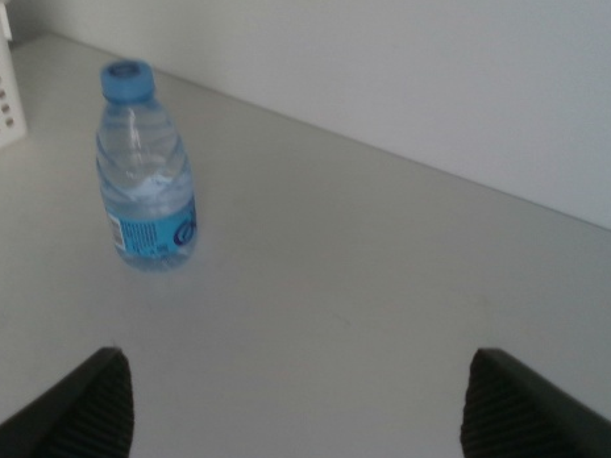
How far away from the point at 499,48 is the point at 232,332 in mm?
307

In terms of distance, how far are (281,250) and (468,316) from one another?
0.494 ft

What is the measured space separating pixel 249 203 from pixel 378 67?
17.1cm

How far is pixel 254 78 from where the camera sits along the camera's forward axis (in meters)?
0.63

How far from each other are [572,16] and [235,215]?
11.69 inches

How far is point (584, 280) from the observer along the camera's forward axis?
481 millimetres

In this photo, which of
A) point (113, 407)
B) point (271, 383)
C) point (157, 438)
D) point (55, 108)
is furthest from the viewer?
point (55, 108)

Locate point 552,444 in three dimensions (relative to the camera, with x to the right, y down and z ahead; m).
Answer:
(0.035, 0.031, 0.088)

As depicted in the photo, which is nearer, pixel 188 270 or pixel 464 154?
pixel 188 270

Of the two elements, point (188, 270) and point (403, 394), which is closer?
point (403, 394)

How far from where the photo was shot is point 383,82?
0.56m

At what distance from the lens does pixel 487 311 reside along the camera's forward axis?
450 mm

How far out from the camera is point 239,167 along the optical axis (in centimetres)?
57.0

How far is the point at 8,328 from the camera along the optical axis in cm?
40.7

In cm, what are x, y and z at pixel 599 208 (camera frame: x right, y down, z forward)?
(24.8, -1.7, 52.7)

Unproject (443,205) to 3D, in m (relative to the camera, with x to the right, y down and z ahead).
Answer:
(0.123, -0.021, 0.545)

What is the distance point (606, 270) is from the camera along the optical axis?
0.49 meters

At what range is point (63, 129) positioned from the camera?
0.61 meters

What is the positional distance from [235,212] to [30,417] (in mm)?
436

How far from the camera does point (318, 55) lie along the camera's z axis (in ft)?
1.88

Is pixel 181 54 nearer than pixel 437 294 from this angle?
No

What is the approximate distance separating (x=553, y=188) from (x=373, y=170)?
15.7 cm

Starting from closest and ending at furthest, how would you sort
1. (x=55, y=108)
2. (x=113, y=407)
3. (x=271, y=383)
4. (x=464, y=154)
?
(x=113, y=407)
(x=271, y=383)
(x=464, y=154)
(x=55, y=108)
